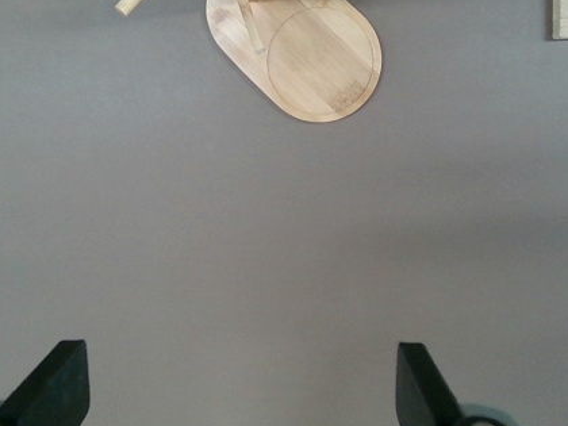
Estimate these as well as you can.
I'd like the distance from the camera to point (x=294, y=34). Answer: 58 centimeters
I'd like the distance from the camera to point (x=422, y=250). Answer: 63 centimeters
I'd like the distance from the camera to point (x=292, y=119). Answer: 60 centimeters
I'd like the distance from the camera to point (x=530, y=240). Answer: 62 centimeters
I'd like the distance from the camera to point (x=222, y=75). Answer: 60 centimeters
I'd like the distance from the camera to point (x=503, y=364). Answer: 65 centimeters
Estimate the real-world distance between point (x=294, y=34) and point (x=422, y=250). Answer: 29 centimeters
i need the depth for point (x=206, y=161) Answer: 62 centimeters
